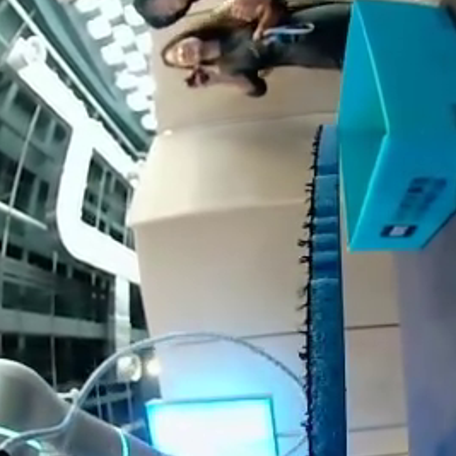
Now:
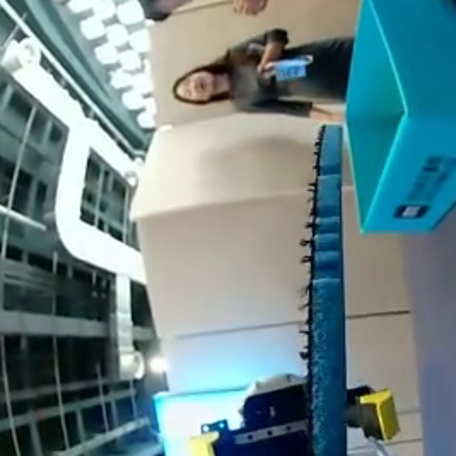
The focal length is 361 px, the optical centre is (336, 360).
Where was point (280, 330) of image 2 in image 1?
[272, 340]
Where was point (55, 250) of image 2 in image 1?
[55, 250]
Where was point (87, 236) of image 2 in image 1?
[88, 237]
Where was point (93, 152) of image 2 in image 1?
[96, 153]
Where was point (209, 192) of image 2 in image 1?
[207, 198]
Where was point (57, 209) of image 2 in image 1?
[58, 208]
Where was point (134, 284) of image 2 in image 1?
[133, 286]
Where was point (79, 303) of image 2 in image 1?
[78, 303]
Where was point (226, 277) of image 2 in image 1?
[221, 285]
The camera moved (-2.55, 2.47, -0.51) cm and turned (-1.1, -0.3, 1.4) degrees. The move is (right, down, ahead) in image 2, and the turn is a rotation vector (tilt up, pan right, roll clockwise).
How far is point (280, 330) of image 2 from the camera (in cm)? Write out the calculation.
In image 1: (272, 340)
Lens distortion: small
Corrected for the turn = (272, 340) rotated by (1.1, 0.3, -1.4) degrees = (273, 335)
Parallax in x = 273 - 280 = -7 px, too small to triangulate
Estimated depth ~ 190.2 cm
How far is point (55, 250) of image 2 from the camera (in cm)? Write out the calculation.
In image 1: (55, 250)
Lens distortion: too large to triangulate
Estimated depth ~ 401.8 cm
